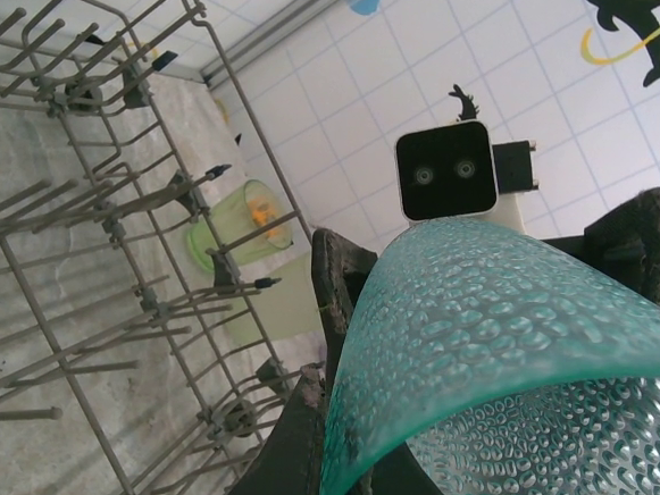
1. I'd like to know the distance between the spot at (291, 97) and the spot at (252, 0). (Unit: centimeters)
16.0 cm.
2. I'd like to know the distance between the spot at (587, 191) and the spot at (163, 393). (Unit: centimeters)
61.6 cm.
3. I'd like to know the distance between the spot at (577, 105) and the spot at (423, 210). (Unit: centimeters)
55.1 cm.
4. Who's farther from the camera here, the spot at (163, 393) or the spot at (291, 97)?
The spot at (291, 97).
5. So how far away from us is the spot at (252, 0) in this picture? (Unit: centimeters)
60.8 cm.
